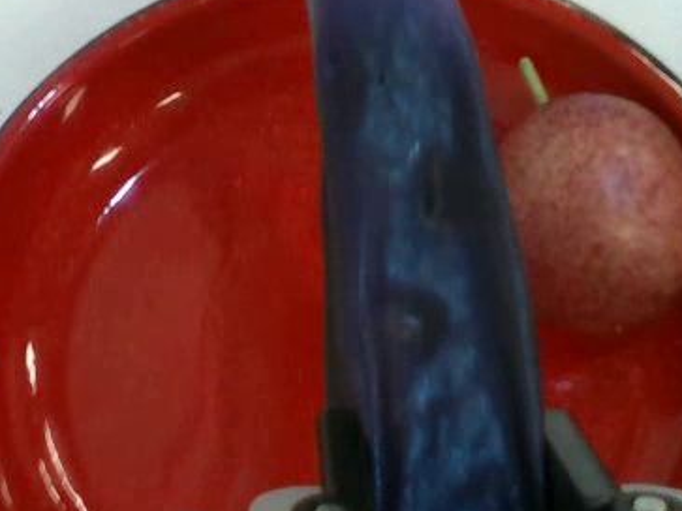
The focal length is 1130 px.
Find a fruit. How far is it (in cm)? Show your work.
Pixel: (605, 215)
Edges: (583, 94), (636, 324)
Span in the image = √((636 − 583)² + (324 − 94)²) = 236 px
Physical span ≈ 6.4 cm
Distance = focal length × physical span / span in the image = 1130 × 6.4 / 236 = 30.6 cm
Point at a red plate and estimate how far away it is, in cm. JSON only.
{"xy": [147, 337], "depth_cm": 36.0}
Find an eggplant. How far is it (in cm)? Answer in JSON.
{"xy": [419, 297], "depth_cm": 17.4}
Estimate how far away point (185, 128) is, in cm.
38.1
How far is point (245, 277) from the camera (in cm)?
36.3
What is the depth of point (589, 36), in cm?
33.9
